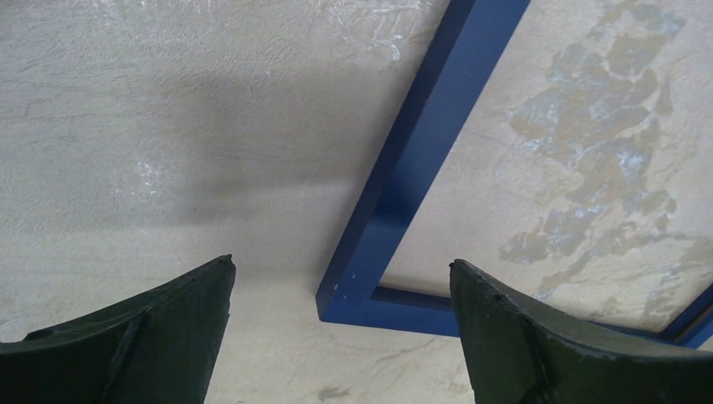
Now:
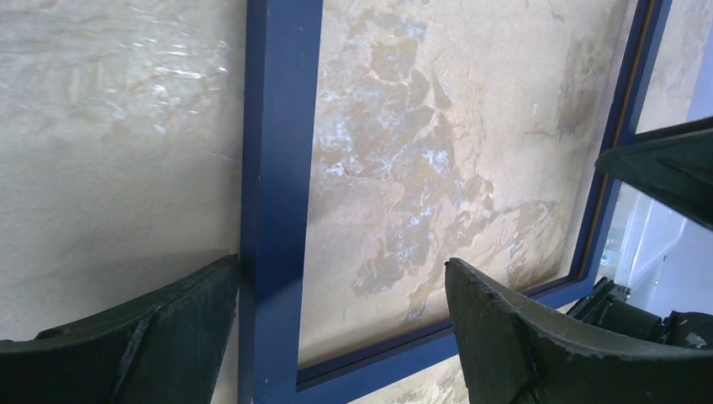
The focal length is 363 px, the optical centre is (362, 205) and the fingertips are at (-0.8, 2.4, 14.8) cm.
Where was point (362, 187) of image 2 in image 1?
[547, 167]
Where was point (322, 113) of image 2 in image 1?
[542, 91]
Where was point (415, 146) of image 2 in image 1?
[613, 143]
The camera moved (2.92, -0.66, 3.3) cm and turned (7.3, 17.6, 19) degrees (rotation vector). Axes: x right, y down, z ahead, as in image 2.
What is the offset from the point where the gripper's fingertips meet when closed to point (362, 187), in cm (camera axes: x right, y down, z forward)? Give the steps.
Match in image 1: (547, 167)
Lens distortion: small
Corrected for the turn = (547, 167) rotated by (-7.3, -17.6, -19) degrees = (410, 179)
Shift in x = 410 - 362 = 48 px
Pixels from centre = 410 - 362 = 48 px
Depth = (focal length × move right - pixels from centre × move ahead) / shift = (363 × 2.92 - 48 × 3.3) / 48 = (1059.96 - 158.4) / 48 = 901.56 / 48 = 18.8 cm
Right of the camera = (x - centre x) × depth / focal length = (362 - 362) × 18.8 / 363 = 0.0 cm
Down from the camera = (y - centre y) × depth / focal length = (187 - 205) × 18.8 / 363 = -0.9 cm
From the fingertips = (right, down, depth) - fingertips = (0.0, -0.9, 18.8) - (-0.8, 2.4, 14.8) = (0.8, -3.3, 4.0) cm
If I closed now, would that point be between the fingertips? no
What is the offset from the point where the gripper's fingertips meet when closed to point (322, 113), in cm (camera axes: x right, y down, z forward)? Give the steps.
Match in image 1: (542, 91)
Lens distortion: small
Corrected for the turn = (542, 91) rotated by (-7.3, -17.6, -19) degrees = (383, 118)
Shift in x = 383 - 322 = 61 px
Pixels from centre = 383 - 362 = 21 px
Depth = (focal length × move right - pixels from centre × move ahead) / shift = (363 × 2.92 - 21 × 3.3) / 61 = (1059.96 - 69.3) / 61 = 990.66 / 61 = 16.2 cm
Right of the camera = (x - centre x) × depth / focal length = (322 - 362) × 16.2 / 363 = -1.8 cm
Down from the camera = (y - centre y) × depth / focal length = (113 - 205) × 16.2 / 363 = -4.1 cm
From the fingertips = (right, down, depth) - fingertips = (-1.8, -4.1, 16.2) - (-0.8, 2.4, 14.8) = (-1.0, -6.5, 1.4) cm
If I closed now, would that point be between the fingertips? no
